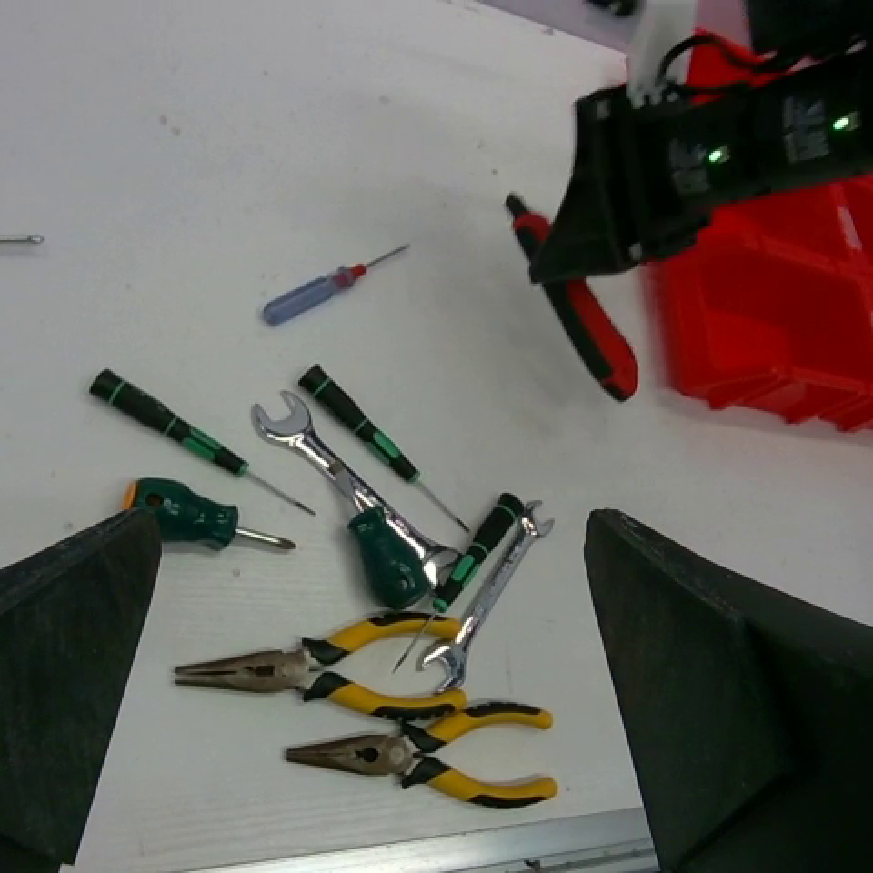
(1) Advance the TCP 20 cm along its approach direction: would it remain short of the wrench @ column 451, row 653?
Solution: no
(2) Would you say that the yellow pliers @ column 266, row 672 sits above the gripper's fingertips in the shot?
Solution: No.
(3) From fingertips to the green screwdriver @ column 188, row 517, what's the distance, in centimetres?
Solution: roughly 25.0 cm
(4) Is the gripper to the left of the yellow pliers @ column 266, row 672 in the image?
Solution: no
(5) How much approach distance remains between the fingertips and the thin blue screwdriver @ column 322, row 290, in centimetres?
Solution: The thin blue screwdriver @ column 322, row 290 is 30.4 cm ahead.
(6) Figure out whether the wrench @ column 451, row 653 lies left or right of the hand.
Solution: Looks like right.
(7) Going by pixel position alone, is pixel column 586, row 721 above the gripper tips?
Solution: No.
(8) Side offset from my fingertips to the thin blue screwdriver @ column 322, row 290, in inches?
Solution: Roughly 1.8 in left.
